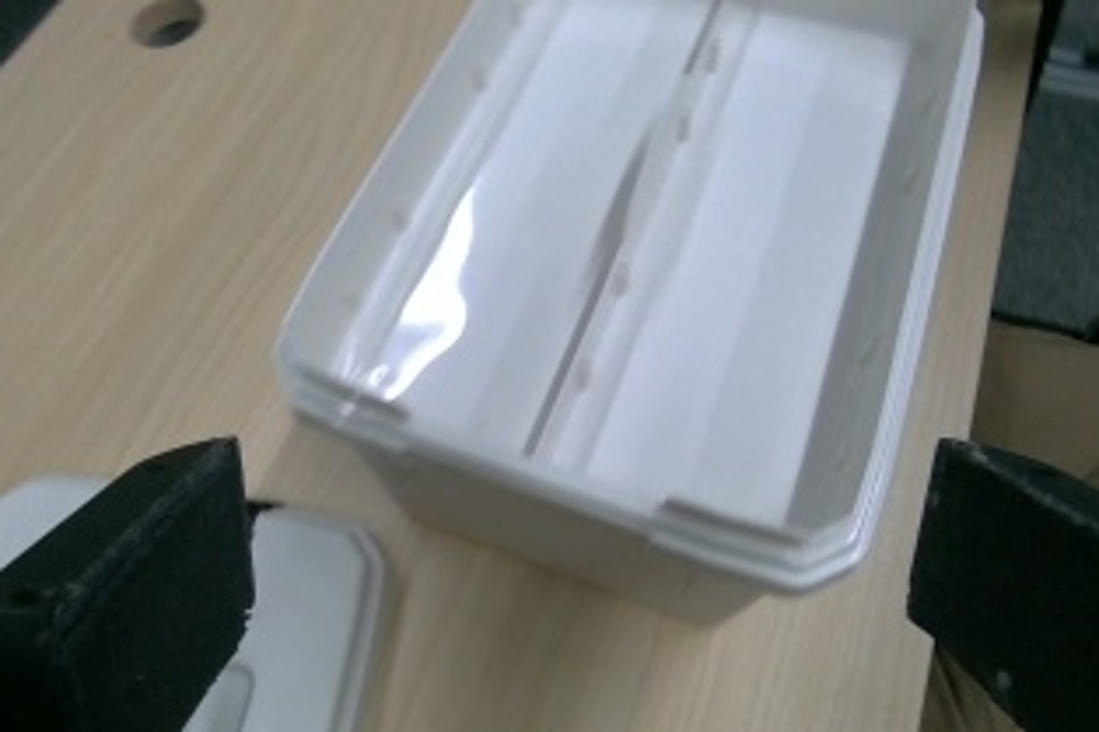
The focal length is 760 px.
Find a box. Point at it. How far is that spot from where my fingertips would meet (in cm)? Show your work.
Where the fingertips would meet: pixel (579, 471), depth ≈ 11.4 cm
Box: pixel (649, 264), depth ≈ 35.8 cm
Forward = object depth - fingertip depth = 35.8 - 11.4 = 24.4 cm
Right of the fingertips ≈ 5.3 cm
Down from the fingertips ≈ -8.1 cm
Straight-line distance = √(forward² + right² + down²) = √(24.4² + 5.3² + (-8.1)²) = 26.2 cm
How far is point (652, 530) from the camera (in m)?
0.20
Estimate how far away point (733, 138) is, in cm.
38.4
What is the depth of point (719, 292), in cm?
35.1
